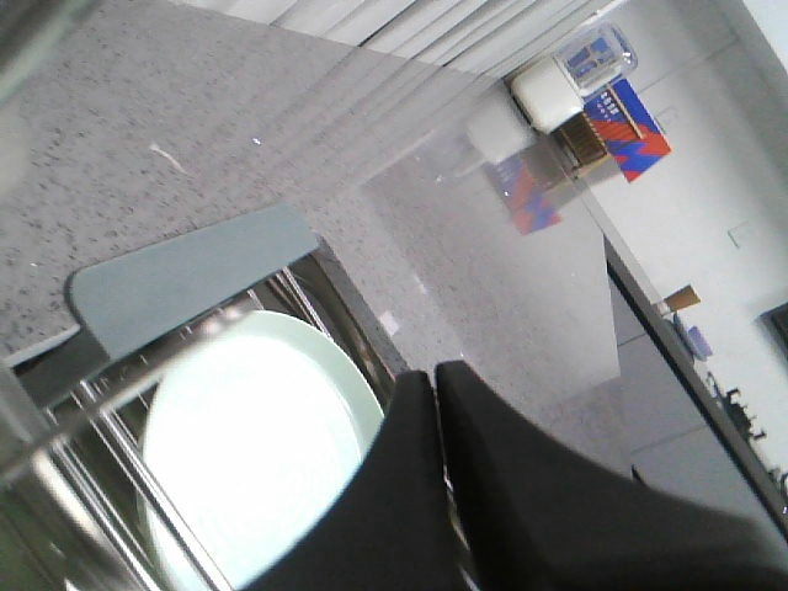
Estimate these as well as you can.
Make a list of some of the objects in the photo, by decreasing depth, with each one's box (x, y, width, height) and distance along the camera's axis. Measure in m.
1. red and blue box: [585, 79, 86, 103]; 1.713 m
2. white plate: [143, 312, 240, 279]; 0.329 m
3. metal dish rack: [0, 255, 396, 336]; 0.233 m

